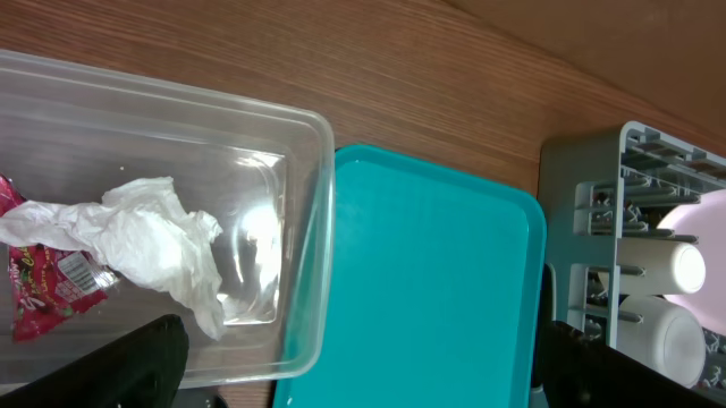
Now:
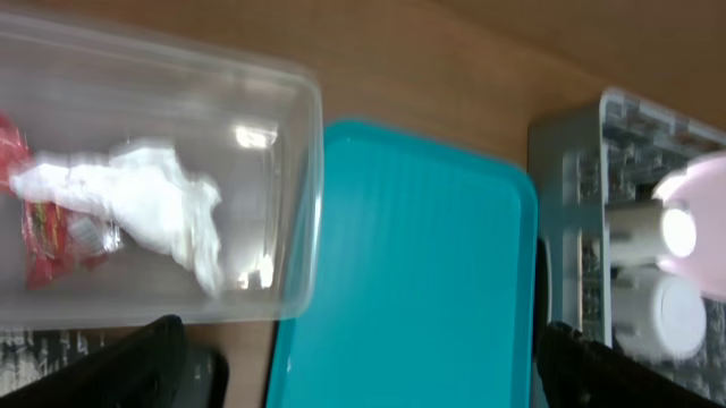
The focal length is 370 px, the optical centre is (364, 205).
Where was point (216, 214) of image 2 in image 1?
[216, 245]
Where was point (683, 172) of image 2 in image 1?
[696, 201]
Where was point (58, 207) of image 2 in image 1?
[46, 248]
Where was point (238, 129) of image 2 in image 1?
[241, 152]
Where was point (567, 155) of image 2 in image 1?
[581, 183]
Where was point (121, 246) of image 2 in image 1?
[117, 281]
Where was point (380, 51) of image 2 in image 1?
[393, 64]
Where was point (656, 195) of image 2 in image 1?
[667, 224]
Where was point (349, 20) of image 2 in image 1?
[362, 30]
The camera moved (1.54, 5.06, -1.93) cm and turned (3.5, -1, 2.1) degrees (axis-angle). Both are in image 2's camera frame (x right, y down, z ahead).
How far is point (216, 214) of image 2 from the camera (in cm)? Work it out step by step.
In image 1: (216, 245)
Lens distortion: small
With the camera's turn undone = (216, 245) rotated by (-3.5, 1, -2.1) degrees = (224, 273)
Shift in y = 273 - 214 = 59 px
Pixels from centre = 273 - 205 = 68 px
Depth = (focal length * move down - pixels from centre * move ahead) / shift = (370 * 5.06 - 68 * (-1.93)) / 59 = (1872.2 - (-131.24)) / 59 = 2003.44 / 59 = 34.0 cm
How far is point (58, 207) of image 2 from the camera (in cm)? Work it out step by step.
In image 1: (46, 248)
Lens distortion: small
With the camera's turn undone = (46, 248) rotated by (-3.5, 1, -2.1) degrees = (56, 282)
Shift in y = 282 - 207 = 75 px
Pixels from centre = 282 - 205 = 77 px
Depth = (focal length * move down - pixels from centre * move ahead) / shift = (370 * 5.06 - 77 * (-1.93)) / 75 = (1872.2 - (-148.61)) / 75 = 2020.81 / 75 = 26.9 cm
